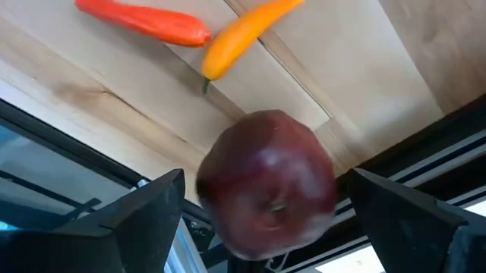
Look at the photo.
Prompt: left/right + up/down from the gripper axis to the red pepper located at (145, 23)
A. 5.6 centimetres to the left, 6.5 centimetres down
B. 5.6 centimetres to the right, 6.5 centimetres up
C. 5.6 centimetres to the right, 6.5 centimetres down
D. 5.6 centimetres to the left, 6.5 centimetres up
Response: D

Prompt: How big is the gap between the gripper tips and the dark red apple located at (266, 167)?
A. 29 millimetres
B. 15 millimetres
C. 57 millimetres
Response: B

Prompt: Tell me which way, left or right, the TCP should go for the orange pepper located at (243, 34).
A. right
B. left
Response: B

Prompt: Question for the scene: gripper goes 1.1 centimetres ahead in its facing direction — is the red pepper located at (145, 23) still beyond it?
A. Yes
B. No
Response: A

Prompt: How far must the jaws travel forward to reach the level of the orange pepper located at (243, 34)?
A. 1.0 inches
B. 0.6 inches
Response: A

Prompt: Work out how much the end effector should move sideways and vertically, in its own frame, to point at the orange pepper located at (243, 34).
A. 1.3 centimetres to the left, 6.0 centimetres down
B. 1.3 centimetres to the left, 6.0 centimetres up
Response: B

